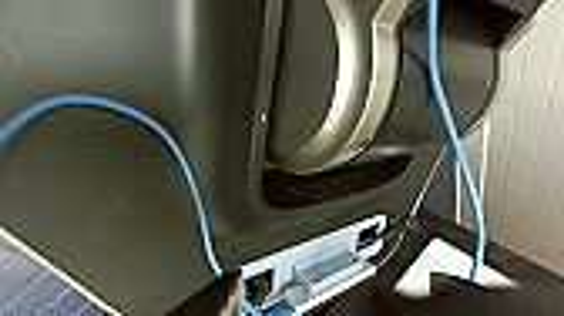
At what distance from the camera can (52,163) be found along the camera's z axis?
0.480 feet

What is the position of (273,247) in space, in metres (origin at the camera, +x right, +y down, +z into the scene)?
(-0.004, 0.070, 0.261)

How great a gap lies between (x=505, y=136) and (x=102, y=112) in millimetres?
1312

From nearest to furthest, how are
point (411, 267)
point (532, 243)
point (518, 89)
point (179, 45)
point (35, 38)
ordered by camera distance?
1. point (35, 38)
2. point (179, 45)
3. point (411, 267)
4. point (518, 89)
5. point (532, 243)

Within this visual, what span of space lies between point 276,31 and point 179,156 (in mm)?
91

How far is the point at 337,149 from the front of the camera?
0.159 meters

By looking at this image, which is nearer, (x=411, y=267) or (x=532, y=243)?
(x=411, y=267)

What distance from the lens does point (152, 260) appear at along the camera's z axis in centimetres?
19.5

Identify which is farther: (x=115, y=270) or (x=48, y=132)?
(x=115, y=270)

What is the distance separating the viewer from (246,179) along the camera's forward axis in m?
0.194

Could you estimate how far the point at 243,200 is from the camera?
212mm

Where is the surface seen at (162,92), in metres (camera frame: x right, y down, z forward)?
(-0.066, -0.042, 0.172)

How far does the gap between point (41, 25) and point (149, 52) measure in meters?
0.046

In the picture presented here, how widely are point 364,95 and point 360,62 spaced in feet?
0.051

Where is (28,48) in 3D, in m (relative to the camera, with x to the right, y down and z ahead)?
(-0.112, -0.053, 0.134)

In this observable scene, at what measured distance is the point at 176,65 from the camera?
0.172 meters

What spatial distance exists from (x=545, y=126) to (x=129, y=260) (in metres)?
1.253

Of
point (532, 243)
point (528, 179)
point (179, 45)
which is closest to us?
point (179, 45)

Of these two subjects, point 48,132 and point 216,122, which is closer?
point 48,132

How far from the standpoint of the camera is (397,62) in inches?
5.67

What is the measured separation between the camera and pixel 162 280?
0.204m

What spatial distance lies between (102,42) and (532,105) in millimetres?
1214

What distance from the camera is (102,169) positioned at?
6.35 inches
